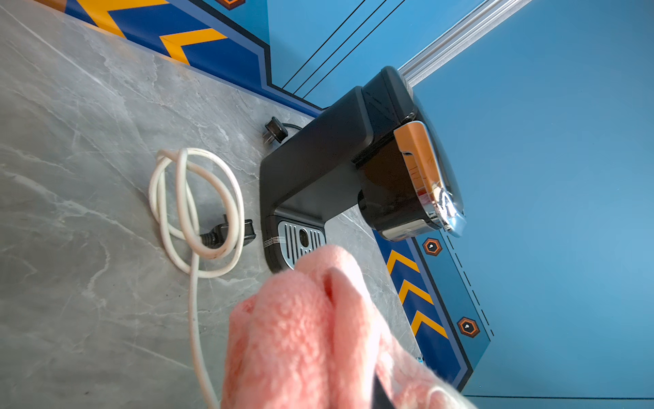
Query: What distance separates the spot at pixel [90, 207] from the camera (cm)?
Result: around 19.6 cm
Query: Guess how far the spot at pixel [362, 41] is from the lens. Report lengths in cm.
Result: around 47.2 cm
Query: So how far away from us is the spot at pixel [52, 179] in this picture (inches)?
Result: around 7.3 in
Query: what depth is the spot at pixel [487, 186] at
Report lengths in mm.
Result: around 542 mm
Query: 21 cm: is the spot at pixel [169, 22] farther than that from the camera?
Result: yes
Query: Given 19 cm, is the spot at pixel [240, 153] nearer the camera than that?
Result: no
